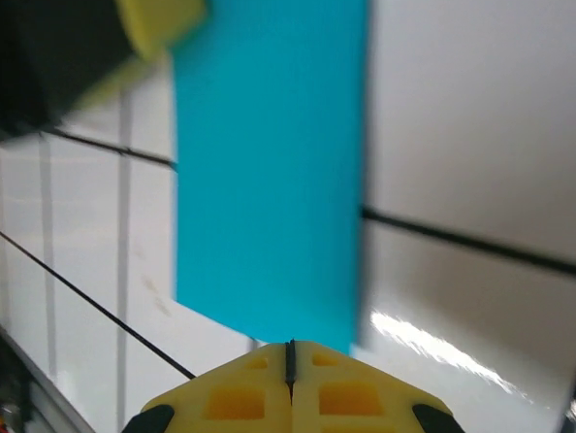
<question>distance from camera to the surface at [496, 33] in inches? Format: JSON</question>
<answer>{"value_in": 3.6}</answer>
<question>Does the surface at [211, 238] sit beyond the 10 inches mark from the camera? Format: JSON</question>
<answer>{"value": false}</answer>
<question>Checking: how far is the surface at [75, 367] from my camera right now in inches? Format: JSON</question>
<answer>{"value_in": 10.6}</answer>
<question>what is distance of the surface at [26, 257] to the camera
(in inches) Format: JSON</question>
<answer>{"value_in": 11.8}</answer>
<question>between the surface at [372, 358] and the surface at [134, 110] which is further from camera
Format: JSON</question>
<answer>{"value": "surface at [134, 110]"}</answer>
